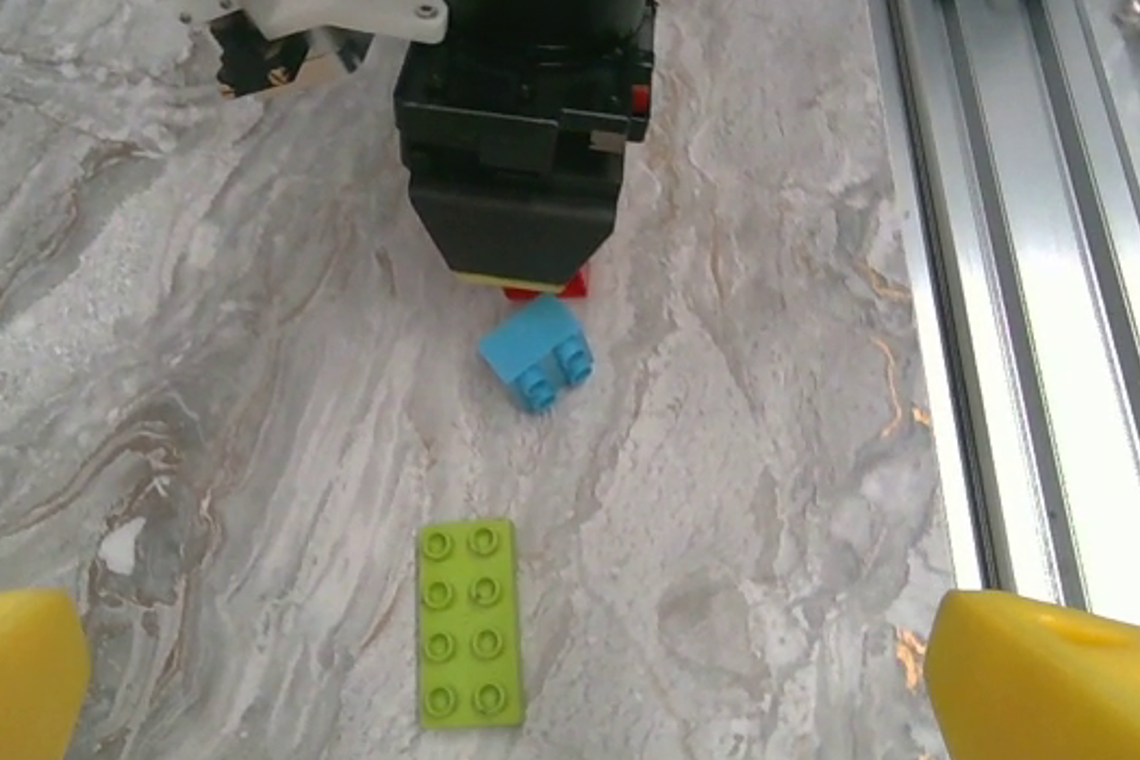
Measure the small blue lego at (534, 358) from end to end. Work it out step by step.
Actual size ≈ 3.1 cm
Opposite edges: (504, 381), (578, 325)
Apparent size = √((578 − 504)² + (381 − 325)²) = 93 px
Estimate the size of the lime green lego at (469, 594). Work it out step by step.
Actual size ≈ 6.2 cm
Opposite edges: (468, 522), (472, 726)
Apparent size = √((472 − 468)² + (726 − 522)²) = 204 px
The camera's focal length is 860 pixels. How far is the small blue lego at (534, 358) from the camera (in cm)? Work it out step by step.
Distance = focal length × actual size ÷ apparent size = 860 × 3.1 ÷ 93 = 28.7 cm
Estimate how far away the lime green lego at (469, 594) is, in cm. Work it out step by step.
Distance = focal length × actual size ÷ apparent size = 860 × 6.2 ÷ 204 = 26.1 cm
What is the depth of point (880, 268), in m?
0.299
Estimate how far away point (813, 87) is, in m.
0.337
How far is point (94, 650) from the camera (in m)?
0.312
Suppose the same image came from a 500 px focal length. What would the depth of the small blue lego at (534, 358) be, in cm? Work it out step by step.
Distance = focal length × actual size ÷ apparent size = 500 × 3.1 ÷ 93 = 16.7 cm
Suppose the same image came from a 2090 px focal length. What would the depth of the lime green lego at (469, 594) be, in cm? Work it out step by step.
Distance = focal length × actual size ÷ apparent size = 2090 × 6.2 ÷ 204 = 63.5 cm
